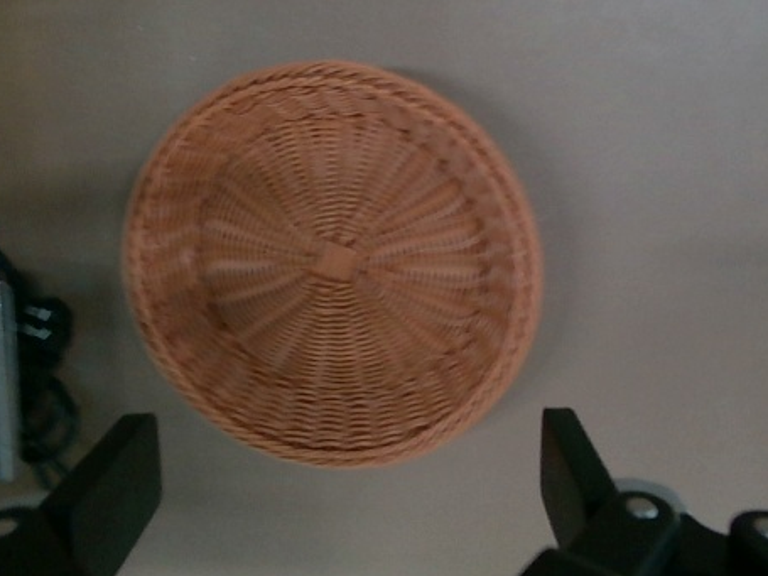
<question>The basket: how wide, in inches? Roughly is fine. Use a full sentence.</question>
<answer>To fit around the basket, the fingers should spread 11 inches.</answer>
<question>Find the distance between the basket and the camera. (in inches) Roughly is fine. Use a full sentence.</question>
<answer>The distance from the camera to the basket comes out to 19 inches.</answer>
